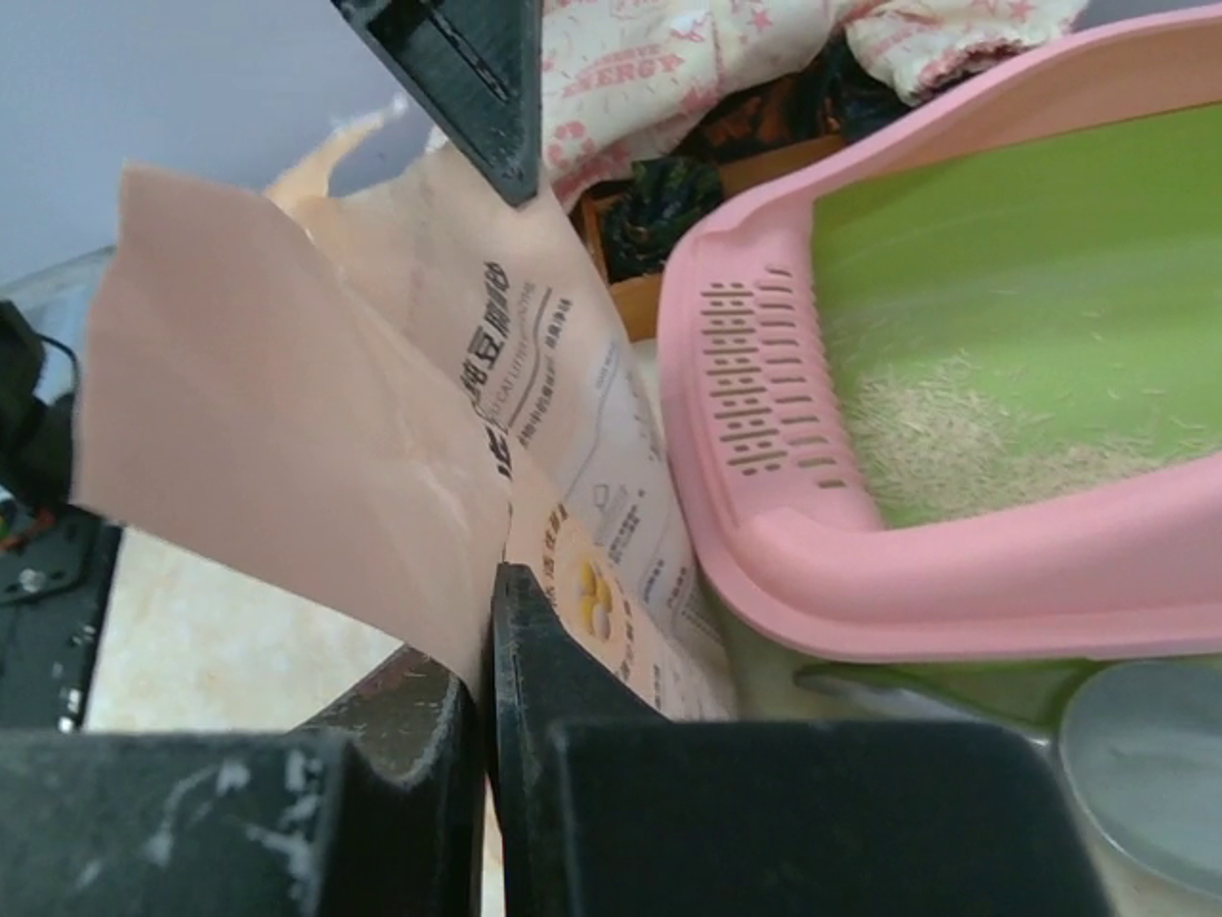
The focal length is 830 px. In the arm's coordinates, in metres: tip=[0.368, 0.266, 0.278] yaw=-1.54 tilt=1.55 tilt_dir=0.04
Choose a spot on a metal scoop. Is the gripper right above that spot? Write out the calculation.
Metal scoop: at (1192, 753)
Where the gripper would land: (499, 577)
Error right in the picture ≈ 0.200 m
Error up in the picture ≈ 0.027 m, after correcting for the viewing angle (in raw pixels, the point is below the landing spot)
Picture right, in the arm's axes = (cos(yaw), sin(yaw)) = (cos(-1.54), sin(-1.54)) = (0.031, -1.000)
Picture up, in the arm's axes = (-sin(yaw), cos(yaw)) = (1.000, 0.031)
Move = error right × picture right + error up × picture up = 0.200 × (0.031, -1.000) + 0.027 × (1.000, 0.031) = (0.033, -0.199) m
Target = tip + move = (0.368, 0.266) + (0.033, -0.199) = (0.401, 0.067) m
Length of the move = √(0.033² + (-0.199)²) = 0.202 m
Lined up (within 0.02 m)? 0.202 ≥ 0.02, so no
